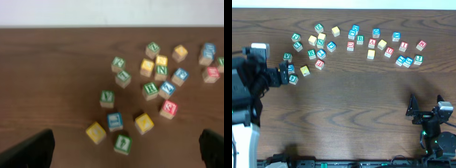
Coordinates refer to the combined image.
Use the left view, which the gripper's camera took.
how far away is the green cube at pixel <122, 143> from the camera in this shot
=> 31.2 centimeters.
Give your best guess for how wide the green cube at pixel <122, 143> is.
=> 3.1 centimeters.
